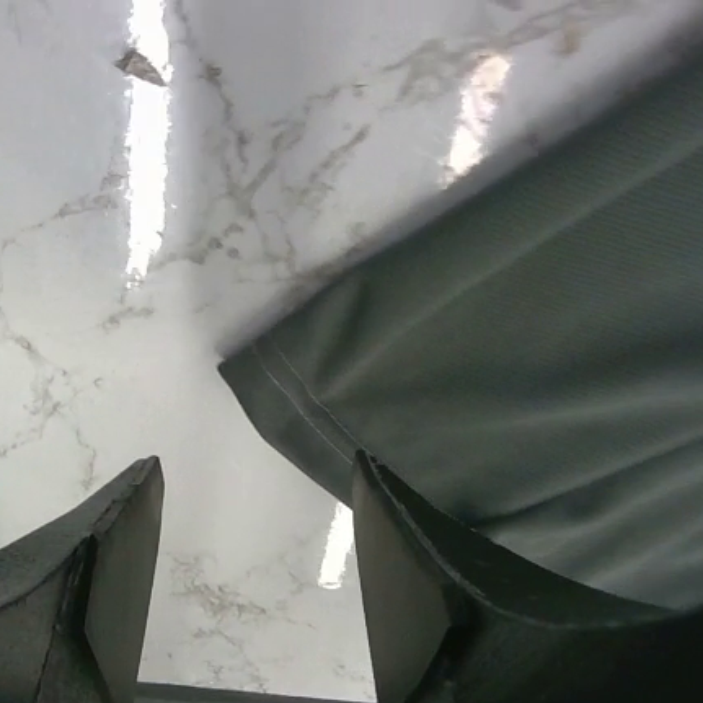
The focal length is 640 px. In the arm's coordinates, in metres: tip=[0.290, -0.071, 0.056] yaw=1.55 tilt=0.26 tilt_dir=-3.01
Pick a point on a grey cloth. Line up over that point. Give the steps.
Grey cloth: pixel (553, 358)
Spot straight below the gripper: (261, 354)
Gap right in the image ~ 0.087 m
Gap up in the image ~ 0.000 m
Image right, in the arm's axes = (cos(yaw), sin(yaw)) = (cos(1.55), sin(1.55)) = (0.021, 1.000)
Image up, in the arm's axes = (-sin(yaw), cos(yaw)) = (-1.000, 0.021)
Move = gap right * image right + gap up * image up = 0.087 * (0.021, 1.000) + 0.000 * (-1.000, 0.021) = (0.002, 0.087) m
New position = tip + move = (0.290, -0.071) + (0.002, 0.087) = (0.292, 0.016) m
Length of the move = sqrt(0.002**2 + 0.087**2) = 0.087 m
Lined up already (within 0.02 m)? 0.087 >= 0.02, so no
